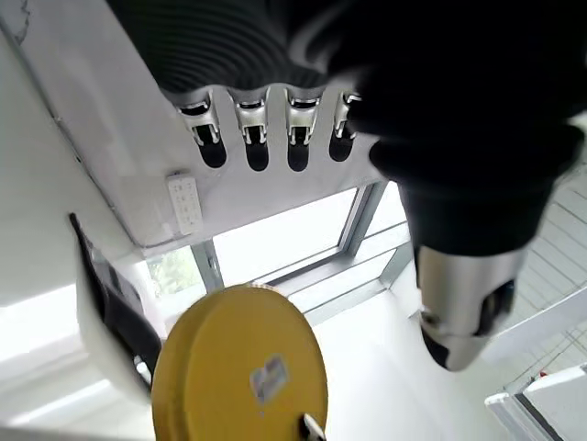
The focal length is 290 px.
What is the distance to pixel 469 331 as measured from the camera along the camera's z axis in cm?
9.7

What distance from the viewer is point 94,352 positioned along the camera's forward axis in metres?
0.296

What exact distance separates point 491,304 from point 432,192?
4.7 centimetres

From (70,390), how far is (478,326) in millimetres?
288

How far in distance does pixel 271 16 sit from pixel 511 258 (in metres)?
0.077

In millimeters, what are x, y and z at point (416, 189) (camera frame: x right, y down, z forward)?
(29, -12, 70)

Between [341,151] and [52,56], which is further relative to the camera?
[52,56]

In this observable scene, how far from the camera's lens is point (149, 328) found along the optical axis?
0.423 meters

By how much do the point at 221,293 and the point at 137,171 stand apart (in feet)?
1.839

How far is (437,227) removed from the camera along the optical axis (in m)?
0.072

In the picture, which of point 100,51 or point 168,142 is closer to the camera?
point 100,51

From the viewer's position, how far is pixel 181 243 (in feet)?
2.987

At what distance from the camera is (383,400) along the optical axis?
2.090m

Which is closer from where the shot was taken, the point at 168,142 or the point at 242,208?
the point at 168,142

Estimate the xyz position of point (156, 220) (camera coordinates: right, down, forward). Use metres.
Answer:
(-0.397, -0.045, 0.802)

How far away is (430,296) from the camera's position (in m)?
0.097

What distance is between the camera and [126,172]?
0.662 meters

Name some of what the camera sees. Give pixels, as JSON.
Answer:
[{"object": "plate", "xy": [240, 372]}]
